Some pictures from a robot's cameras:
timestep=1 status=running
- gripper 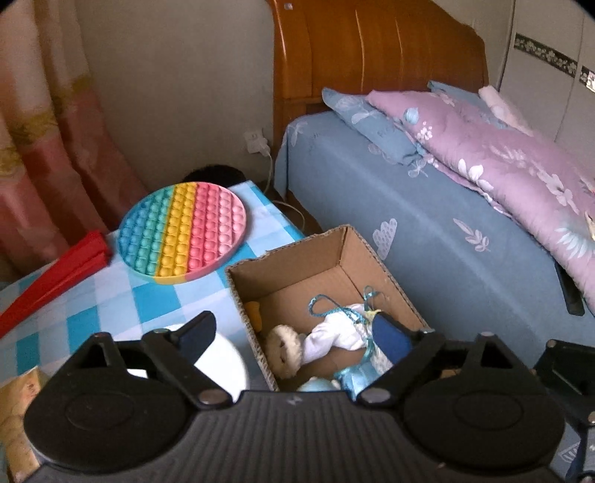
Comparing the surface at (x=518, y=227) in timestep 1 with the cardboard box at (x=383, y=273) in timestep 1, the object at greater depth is the surface at (x=518, y=227) in timestep 1.
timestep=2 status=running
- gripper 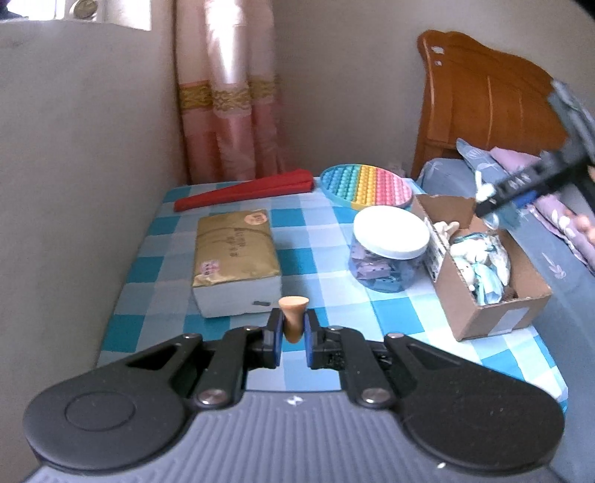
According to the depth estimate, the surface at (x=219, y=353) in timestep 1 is 0.192m from the camera.
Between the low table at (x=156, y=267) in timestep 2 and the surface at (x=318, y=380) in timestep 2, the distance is 0.277m.
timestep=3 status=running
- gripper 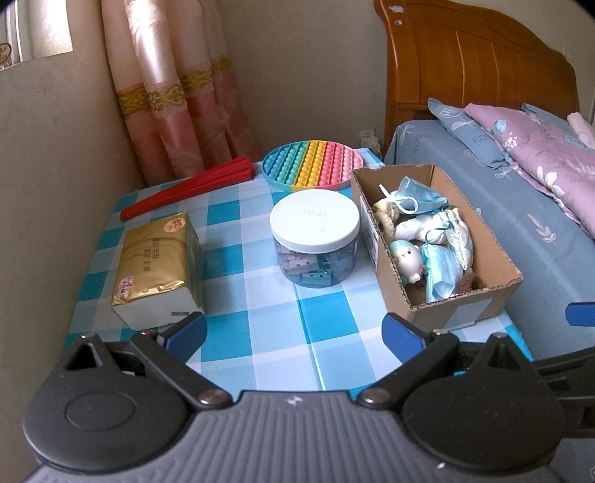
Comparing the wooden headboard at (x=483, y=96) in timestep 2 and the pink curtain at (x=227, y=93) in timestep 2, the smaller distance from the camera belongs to the pink curtain.
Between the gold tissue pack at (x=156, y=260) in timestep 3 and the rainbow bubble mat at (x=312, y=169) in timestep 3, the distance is 0.327m.
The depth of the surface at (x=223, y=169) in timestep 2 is 0.662m.
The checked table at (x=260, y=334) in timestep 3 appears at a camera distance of 0.280m.
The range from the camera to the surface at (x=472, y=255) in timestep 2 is 0.360m.
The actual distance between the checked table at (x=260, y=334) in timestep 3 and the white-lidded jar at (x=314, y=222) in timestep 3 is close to 0.131m.
